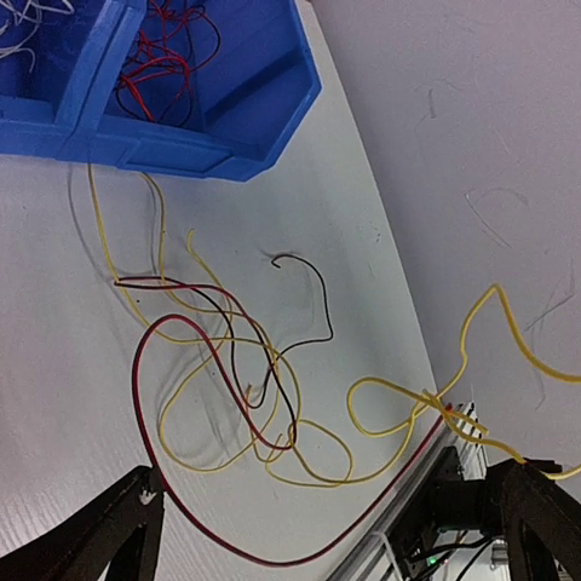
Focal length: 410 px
1. What's the left-right separation from the fingertips to the divided blue plastic bin near (x=254, y=93)?
Left 0.059 m
2. Would the gripper have to move left or right to meet the end blue plastic bin near (x=21, y=109)?
Left
3. How much more must the gripper move forward for its fingers to be level with the end blue plastic bin near (x=21, y=109)?
0.100 m
4. Advance the TCP 0.1 m along its approach direction: would it remain short of the divided blue plastic bin near (x=254, y=93)? Return a boolean.
True
5. Find how much the end blue plastic bin near (x=21, y=109) is above or below the end effector axis, per the wrist camera.
Up 0.100 m
